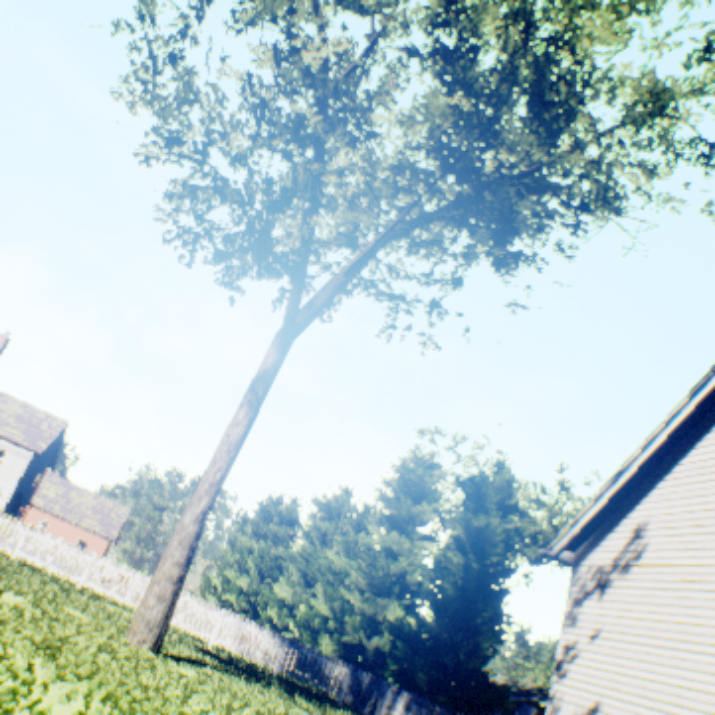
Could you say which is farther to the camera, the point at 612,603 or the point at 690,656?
the point at 612,603

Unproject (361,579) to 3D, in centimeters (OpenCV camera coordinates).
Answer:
(-15, 1190, 3543)

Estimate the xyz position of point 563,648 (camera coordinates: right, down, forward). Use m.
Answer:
(4.78, 7.05, 17.00)

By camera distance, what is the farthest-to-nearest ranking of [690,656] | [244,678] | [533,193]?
[533,193] → [244,678] → [690,656]

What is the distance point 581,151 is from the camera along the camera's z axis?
1679 centimetres

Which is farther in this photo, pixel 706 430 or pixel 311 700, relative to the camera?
pixel 311 700

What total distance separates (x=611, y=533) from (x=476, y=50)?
40.0 feet

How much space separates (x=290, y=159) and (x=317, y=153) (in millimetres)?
2113

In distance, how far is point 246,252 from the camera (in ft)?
60.1

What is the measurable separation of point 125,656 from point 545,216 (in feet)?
59.2

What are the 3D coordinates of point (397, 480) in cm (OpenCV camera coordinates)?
(189, 700, 3801)

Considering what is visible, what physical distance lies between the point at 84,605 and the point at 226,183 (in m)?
12.4

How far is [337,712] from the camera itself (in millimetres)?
20214

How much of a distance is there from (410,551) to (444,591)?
597cm

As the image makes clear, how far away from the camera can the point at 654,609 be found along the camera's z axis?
1501 centimetres

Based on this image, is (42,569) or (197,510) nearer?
(197,510)

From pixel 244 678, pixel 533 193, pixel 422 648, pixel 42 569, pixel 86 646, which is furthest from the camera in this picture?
pixel 422 648

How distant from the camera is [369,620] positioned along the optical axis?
33.7m

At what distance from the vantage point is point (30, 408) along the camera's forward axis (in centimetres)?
5763

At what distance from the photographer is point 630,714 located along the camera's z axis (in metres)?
14.4

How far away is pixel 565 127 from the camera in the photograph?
18148 mm

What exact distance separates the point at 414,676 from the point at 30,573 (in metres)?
16.1

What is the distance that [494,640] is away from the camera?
92.3ft
